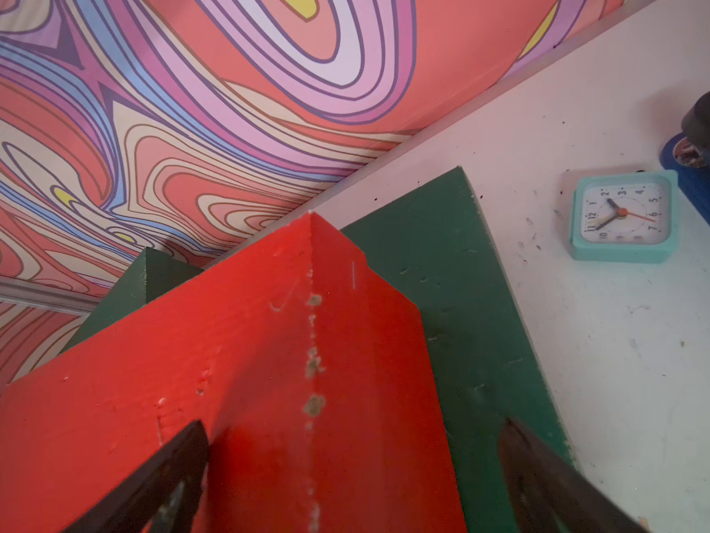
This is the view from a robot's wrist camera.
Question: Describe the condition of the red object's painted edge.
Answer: Chipped and worn

Question: How far back from the lens is the point located at 465,286?
Answer: I'd estimate 18.3 cm.

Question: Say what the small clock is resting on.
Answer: The clock is on the white surface.

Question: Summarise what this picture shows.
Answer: A large, scuffed red block and flat-sided dark green pieces rest on a white surface near a small teal clock, with a colourful swirl-patterned backdrop behind them.

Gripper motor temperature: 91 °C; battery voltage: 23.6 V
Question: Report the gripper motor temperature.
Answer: The gripper motor temperature is 91 °C.

